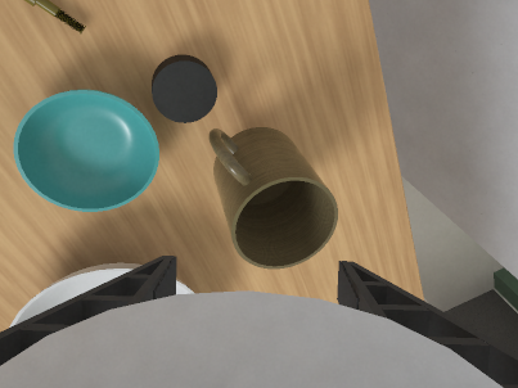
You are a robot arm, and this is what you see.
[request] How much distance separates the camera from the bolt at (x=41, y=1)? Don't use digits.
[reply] Two hundred eighty-six millimetres.
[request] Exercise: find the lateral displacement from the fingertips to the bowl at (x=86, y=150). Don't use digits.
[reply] Left: one hundred forty-nine millimetres.
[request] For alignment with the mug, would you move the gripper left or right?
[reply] Right.
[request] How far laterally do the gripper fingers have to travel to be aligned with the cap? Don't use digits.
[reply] Left: sixty-two millimetres.
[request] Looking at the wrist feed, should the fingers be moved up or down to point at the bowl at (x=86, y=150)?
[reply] Up.
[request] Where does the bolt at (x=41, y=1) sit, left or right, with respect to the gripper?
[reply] Left.
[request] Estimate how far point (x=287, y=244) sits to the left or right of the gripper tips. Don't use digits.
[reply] Right: twenty-three millimetres.
